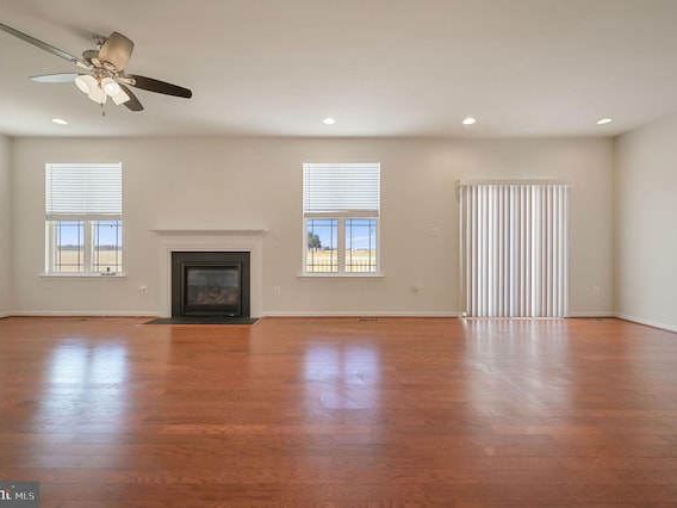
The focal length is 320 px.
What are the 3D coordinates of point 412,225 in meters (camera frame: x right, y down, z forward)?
(1.18, -0.44, 5.09)

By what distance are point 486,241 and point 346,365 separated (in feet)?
10.9

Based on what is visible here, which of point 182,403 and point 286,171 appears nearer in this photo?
point 182,403

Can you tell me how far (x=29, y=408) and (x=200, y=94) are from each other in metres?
3.24

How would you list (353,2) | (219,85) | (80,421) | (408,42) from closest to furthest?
(80,421) → (353,2) → (408,42) → (219,85)

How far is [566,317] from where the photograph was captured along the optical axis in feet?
16.3

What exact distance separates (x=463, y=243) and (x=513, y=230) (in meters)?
0.79

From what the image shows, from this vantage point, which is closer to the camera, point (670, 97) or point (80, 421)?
point (80, 421)

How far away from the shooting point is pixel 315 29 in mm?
2593

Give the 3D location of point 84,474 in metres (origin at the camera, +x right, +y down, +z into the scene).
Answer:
(-1.14, 0.99, 1.44)

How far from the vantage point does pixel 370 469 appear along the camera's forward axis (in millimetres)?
1473

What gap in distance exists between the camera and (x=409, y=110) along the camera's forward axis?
404 centimetres

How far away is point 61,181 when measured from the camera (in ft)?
16.8

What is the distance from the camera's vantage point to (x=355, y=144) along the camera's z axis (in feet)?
16.7

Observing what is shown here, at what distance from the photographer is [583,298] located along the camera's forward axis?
5.04 metres

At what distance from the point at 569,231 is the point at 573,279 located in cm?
75

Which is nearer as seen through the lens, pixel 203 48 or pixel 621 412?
pixel 621 412

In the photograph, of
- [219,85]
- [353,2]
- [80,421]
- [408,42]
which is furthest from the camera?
[219,85]

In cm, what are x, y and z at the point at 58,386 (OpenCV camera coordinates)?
(-208, 99, 240)

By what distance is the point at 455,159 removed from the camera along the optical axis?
16.7ft

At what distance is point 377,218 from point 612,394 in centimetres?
351

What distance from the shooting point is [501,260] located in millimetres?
4996

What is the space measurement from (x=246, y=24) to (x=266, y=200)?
9.07ft
